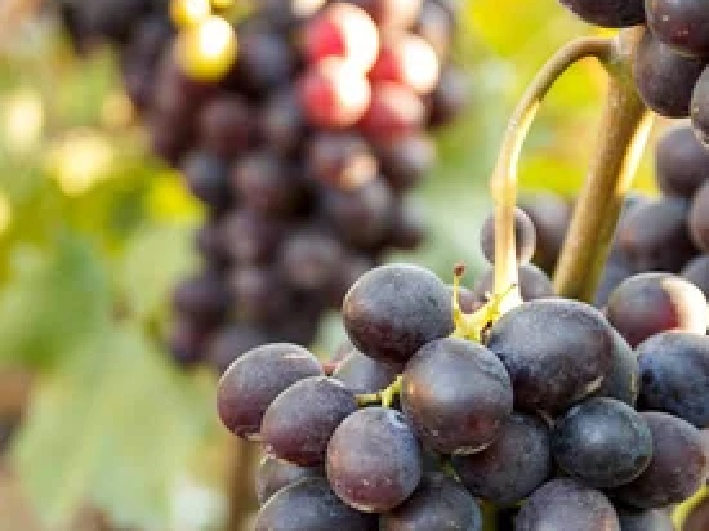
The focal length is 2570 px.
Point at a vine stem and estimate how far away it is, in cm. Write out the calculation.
Pixel: (516, 145)
Endpoints: (496, 295), (576, 37)
Size in pixels = √((576 - 496)² + (295 - 37)²) = 270 px
Physical size ≈ 6.0 cm
Depth = focal length · physical size / size in pixels = 2570 · 6.0 / 270 = 57.1 cm
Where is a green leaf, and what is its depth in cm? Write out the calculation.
Pixel: (112, 434)
Endpoints: (52, 529), (161, 354)
Size in pixels = √((161 - 52)² + (529 - 354)²) = 206 px
Physical size ≈ 8.6 cm
Depth = focal length · physical size / size in pixels = 2570 · 8.6 / 206 = 107.3 cm
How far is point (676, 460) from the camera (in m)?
0.569
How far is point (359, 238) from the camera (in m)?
0.955
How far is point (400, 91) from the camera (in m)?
0.948
